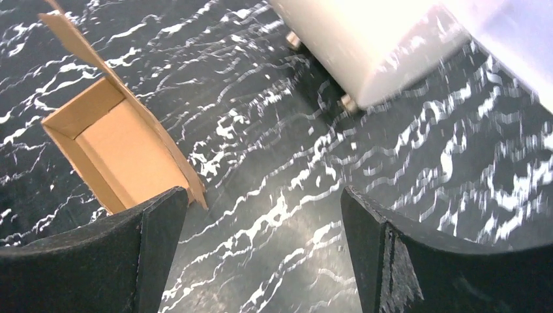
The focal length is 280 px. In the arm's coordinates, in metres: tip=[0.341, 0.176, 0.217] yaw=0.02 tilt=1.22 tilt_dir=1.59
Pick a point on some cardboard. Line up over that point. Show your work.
Cardboard: pixel (114, 141)
Where the gripper would land: (269, 231)
Gap right in the picture ≈ -0.206 m
Gap up in the picture ≈ 0.117 m
Picture right, in the arm's axes = (cos(yaw), sin(yaw)) = (cos(0.02), sin(0.02)) = (1.000, 0.020)
Picture up, in the arm's axes = (-sin(yaw), cos(yaw)) = (-0.020, 1.000)
Move = gap right · picture right + gap up · picture up = -0.206 · (1.000, 0.020) + 0.117 · (-0.020, 1.000) = (-0.208, 0.113) m
Target = tip + move = (0.341, 0.176) + (-0.208, 0.113) = (0.133, 0.289) m
Length of the move = √((-0.208)² + 0.113²) = 0.237 m
Lined up before moving (within 0.02 m)? 0.237 ≥ 0.02, so no
